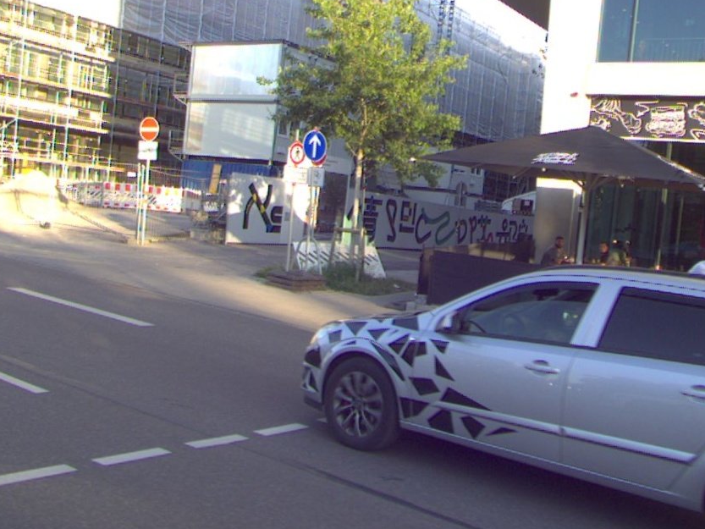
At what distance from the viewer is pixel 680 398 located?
14.9 ft

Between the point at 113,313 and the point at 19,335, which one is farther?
the point at 113,313

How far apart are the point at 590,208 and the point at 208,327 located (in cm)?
821

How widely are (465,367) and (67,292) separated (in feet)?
29.9

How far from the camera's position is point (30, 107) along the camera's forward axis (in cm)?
4615

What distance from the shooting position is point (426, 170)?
17.5 meters

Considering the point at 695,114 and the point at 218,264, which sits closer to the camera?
the point at 695,114

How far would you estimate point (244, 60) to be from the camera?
4144 centimetres

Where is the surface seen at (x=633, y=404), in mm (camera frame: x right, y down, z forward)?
(1576, 749, 4668)

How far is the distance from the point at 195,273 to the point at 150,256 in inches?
121

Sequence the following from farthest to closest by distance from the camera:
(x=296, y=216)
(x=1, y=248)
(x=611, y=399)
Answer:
(x=296, y=216), (x=1, y=248), (x=611, y=399)

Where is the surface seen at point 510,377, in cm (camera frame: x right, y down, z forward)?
(97, 66, 511)

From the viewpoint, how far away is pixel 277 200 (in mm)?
26542

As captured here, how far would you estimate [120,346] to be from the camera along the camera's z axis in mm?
8781

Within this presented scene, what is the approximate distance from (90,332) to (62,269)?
7204 millimetres

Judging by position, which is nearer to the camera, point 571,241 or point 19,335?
point 19,335

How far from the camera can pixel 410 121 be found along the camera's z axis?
54.1 ft

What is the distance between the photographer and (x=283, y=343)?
10413 millimetres

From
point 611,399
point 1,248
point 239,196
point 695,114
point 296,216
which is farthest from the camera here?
point 296,216

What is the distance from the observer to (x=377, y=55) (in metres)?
16.0

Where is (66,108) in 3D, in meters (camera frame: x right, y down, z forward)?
(-16.41, -8.63, 48.15)

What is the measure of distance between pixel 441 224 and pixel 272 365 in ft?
95.8

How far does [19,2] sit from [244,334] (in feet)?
132
